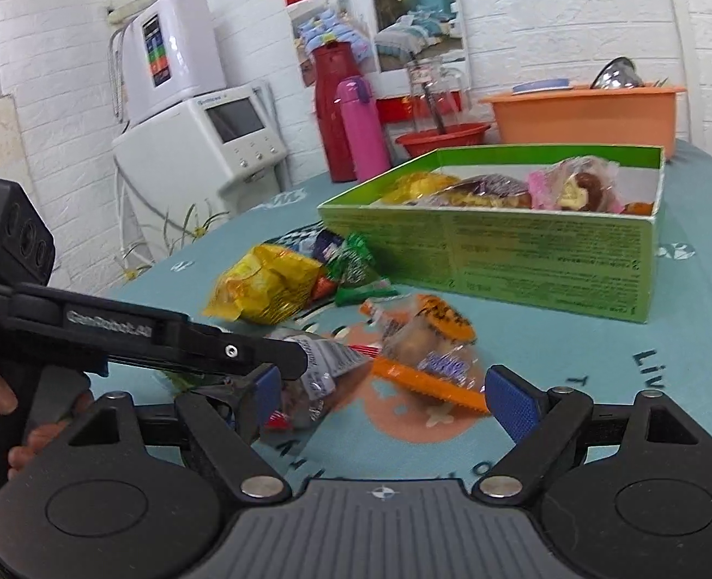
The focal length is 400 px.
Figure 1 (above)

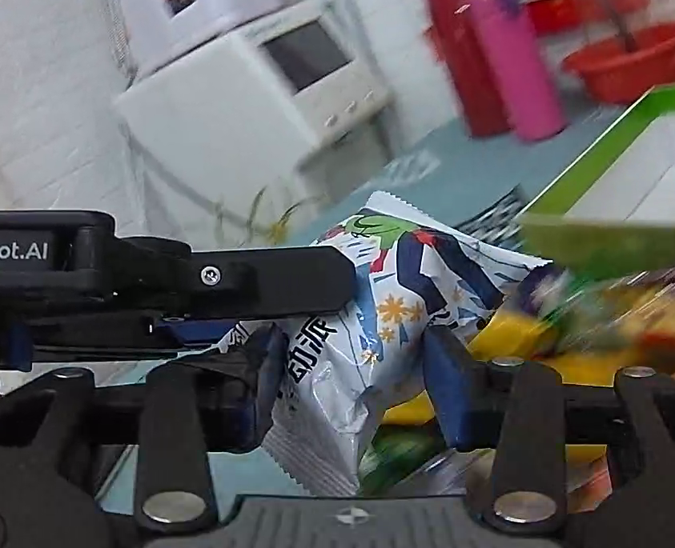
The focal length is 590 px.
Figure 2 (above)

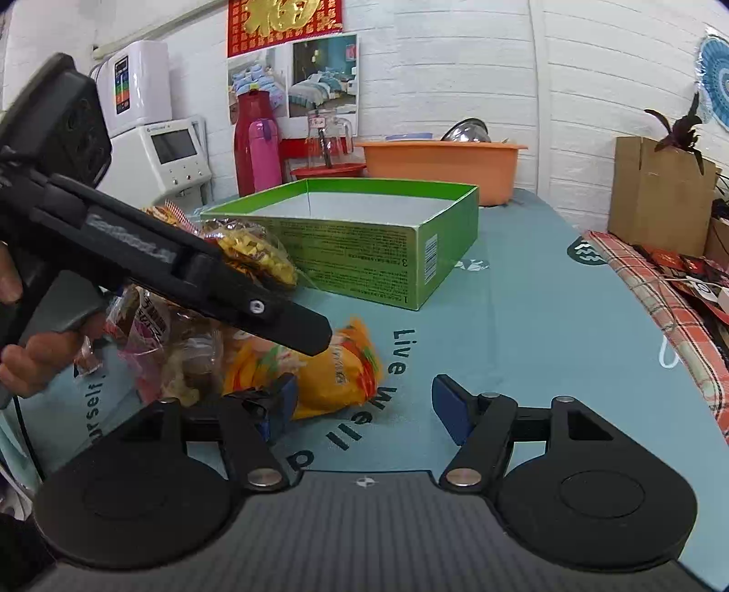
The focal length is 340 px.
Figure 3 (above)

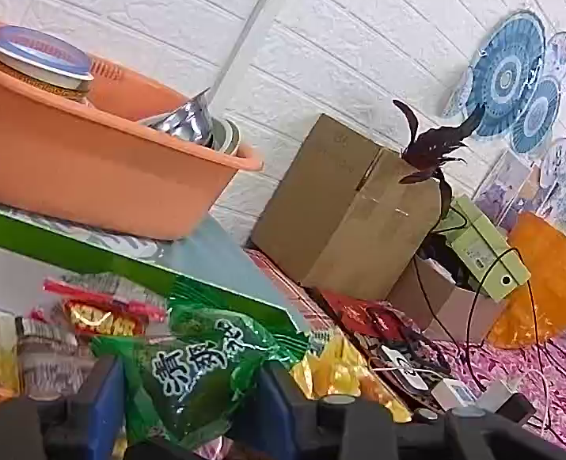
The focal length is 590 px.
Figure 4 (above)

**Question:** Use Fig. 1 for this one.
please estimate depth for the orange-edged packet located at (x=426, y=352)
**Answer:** 18.3 cm

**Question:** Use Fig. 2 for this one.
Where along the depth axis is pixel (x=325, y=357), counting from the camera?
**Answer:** 13.3 cm

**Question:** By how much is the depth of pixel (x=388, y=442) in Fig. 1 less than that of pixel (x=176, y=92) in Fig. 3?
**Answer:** 63.3 cm

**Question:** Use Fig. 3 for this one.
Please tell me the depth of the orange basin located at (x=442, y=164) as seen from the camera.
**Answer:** 53.2 cm

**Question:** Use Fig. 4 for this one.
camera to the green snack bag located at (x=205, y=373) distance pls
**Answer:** 13.5 cm

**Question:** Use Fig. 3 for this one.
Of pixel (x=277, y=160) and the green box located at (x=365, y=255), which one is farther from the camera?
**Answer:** pixel (x=277, y=160)

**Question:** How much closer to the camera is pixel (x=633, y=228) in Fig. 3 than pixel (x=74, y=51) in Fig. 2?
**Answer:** 49.3 cm

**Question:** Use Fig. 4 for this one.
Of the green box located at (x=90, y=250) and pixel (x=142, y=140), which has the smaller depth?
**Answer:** the green box located at (x=90, y=250)

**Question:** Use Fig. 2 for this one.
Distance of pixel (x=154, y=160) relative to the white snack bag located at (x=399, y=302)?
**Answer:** 102.1 cm

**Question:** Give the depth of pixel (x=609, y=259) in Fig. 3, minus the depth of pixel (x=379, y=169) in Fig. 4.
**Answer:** -31.6 cm

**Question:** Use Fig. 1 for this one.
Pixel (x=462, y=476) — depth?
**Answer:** 15.8 cm

